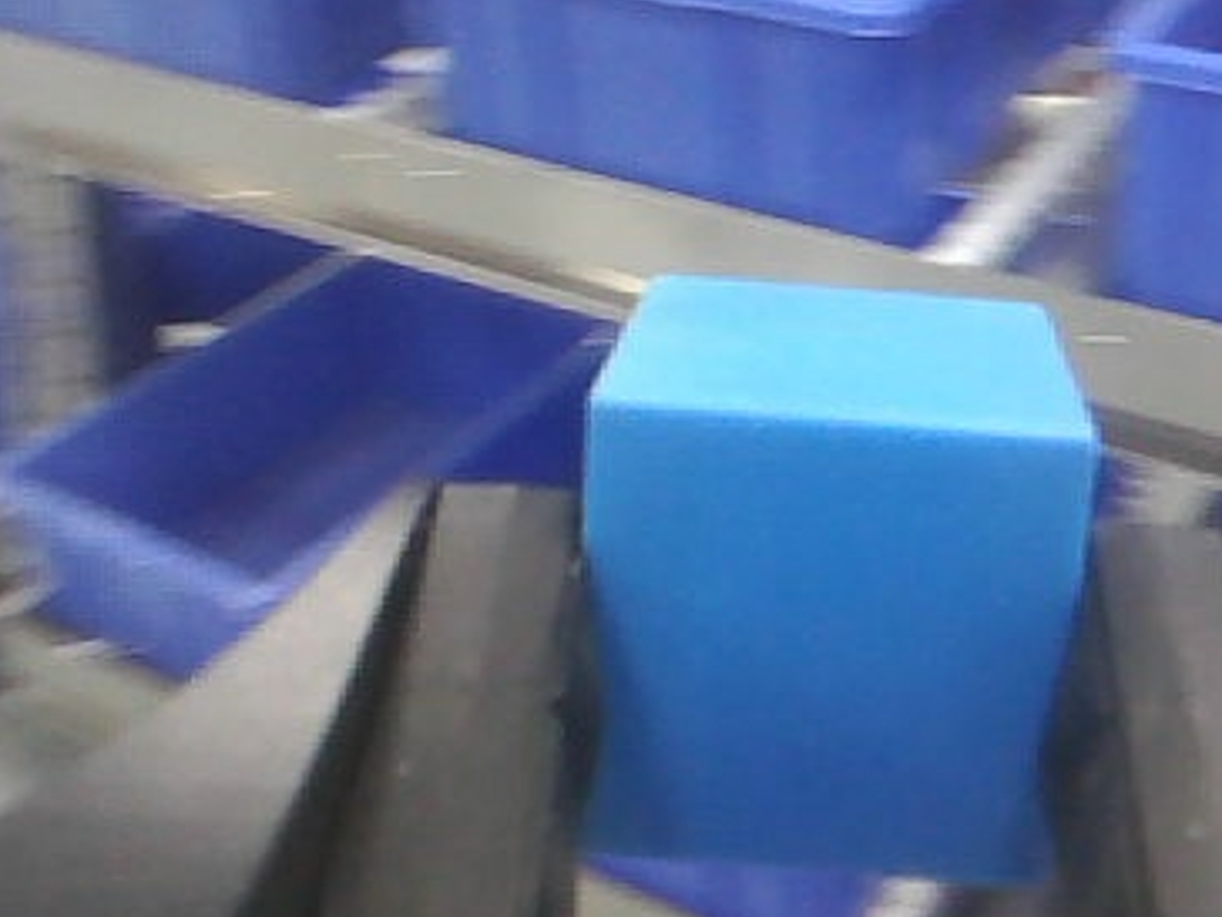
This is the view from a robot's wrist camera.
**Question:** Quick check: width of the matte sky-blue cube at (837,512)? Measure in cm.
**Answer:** 3.2 cm

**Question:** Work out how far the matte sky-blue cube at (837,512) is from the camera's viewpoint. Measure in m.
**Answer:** 0.107 m

